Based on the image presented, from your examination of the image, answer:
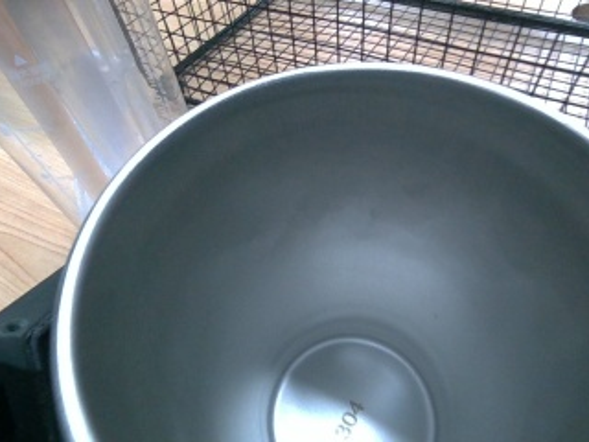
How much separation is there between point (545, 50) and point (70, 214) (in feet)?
1.122

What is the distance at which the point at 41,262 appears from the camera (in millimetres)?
227

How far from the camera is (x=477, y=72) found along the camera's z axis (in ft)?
0.935

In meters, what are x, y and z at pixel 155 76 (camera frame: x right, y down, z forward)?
(-0.054, -0.057, 0.159)

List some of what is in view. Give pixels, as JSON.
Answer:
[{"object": "steel cup", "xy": [378, 232]}]

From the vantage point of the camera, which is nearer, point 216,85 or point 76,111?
point 76,111

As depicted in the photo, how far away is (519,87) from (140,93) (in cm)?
25.0

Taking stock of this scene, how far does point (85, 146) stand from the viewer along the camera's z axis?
5.78 inches

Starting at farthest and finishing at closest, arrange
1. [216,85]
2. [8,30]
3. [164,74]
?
1. [216,85]
2. [164,74]
3. [8,30]

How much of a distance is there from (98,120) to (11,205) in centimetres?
15.8

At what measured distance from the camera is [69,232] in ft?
0.782

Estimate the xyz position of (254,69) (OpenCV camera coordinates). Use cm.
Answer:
(-3.1, -12.1, 31.9)

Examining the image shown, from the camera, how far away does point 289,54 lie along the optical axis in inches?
12.86

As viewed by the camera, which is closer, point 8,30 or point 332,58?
point 8,30

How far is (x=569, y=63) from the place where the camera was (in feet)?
0.928

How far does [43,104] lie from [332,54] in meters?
0.239

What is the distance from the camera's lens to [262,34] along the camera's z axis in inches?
13.94

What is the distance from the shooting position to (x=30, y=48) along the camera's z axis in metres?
0.119
